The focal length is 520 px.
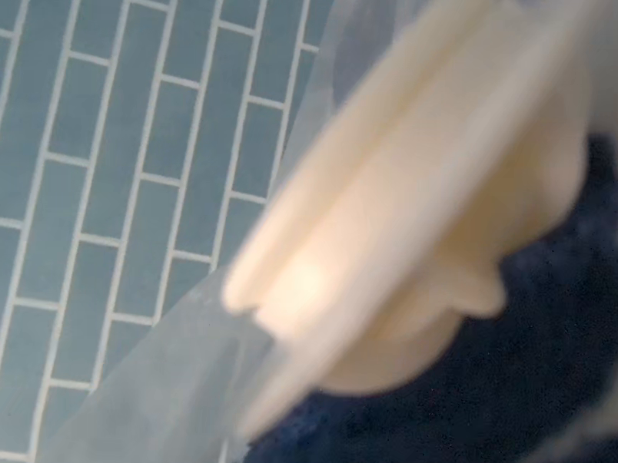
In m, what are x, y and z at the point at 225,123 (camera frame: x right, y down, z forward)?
(-0.077, -0.099, 0.532)

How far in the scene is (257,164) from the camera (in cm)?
53.4

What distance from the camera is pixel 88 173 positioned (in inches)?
20.59

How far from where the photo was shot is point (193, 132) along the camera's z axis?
0.530 m

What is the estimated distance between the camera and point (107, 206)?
1.717ft

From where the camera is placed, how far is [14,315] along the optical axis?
1.695 feet

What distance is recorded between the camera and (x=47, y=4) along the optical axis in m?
0.525

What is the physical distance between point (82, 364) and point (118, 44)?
28.0 cm

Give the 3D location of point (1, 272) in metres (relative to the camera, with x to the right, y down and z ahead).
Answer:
(-0.266, 0.034, 0.517)

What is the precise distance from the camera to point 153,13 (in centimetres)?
53.0

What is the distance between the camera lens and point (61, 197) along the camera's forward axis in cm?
52.1

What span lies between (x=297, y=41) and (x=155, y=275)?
0.844 feet

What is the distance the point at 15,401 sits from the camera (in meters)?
0.515

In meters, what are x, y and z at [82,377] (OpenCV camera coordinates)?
(-0.200, 0.125, 0.519)
